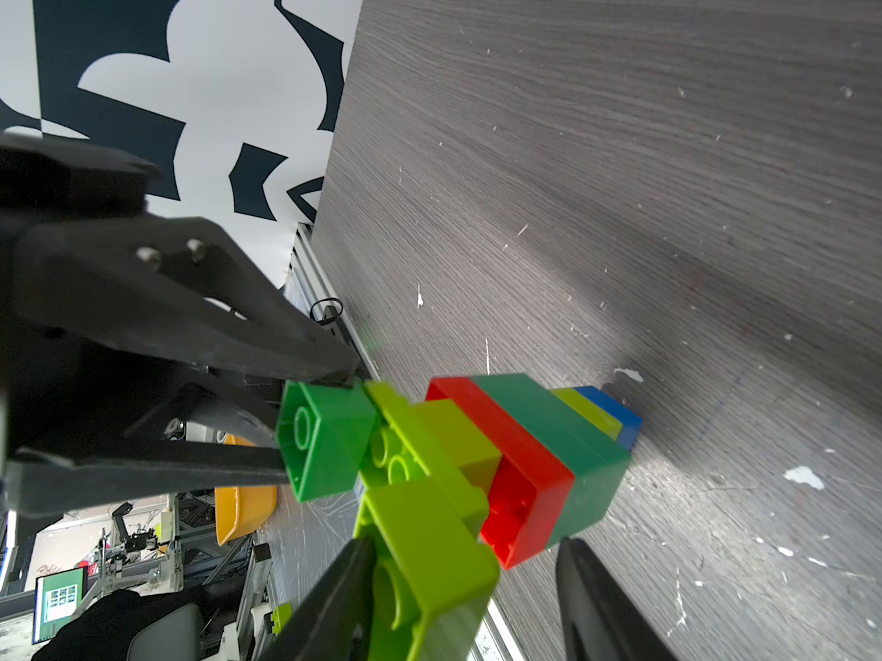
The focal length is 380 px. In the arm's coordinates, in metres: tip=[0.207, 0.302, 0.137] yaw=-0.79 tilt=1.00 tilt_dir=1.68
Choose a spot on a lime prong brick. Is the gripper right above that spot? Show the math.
Lime prong brick: pixel (427, 561)
Spot straight below the gripper: (476, 556)
Error right in the image: about 0.006 m, after correcting for the viewing angle (in raw pixels, the point is left of the landing spot)
Error up in the image: about 0.006 m
Image right, in the arm's axes = (cos(yaw), sin(yaw)) = (cos(-0.79), sin(-0.79)) = (0.704, -0.710)
Image up, in the arm's axes = (-sin(yaw), cos(yaw)) = (0.710, 0.704)
Move = error right * image right + error up * image up = 0.006 * (0.704, -0.710) + 0.006 * (0.710, 0.704) = (0.008, 0.000) m
Goal = tip + move = (0.207, 0.302) + (0.008, 0.000) = (0.215, 0.302) m
Distance to move = sqrt(0.008^2 + 0.000^2) = 0.008 m
Lined up (within 0.02 m)? 0.008 < 0.02, so yes
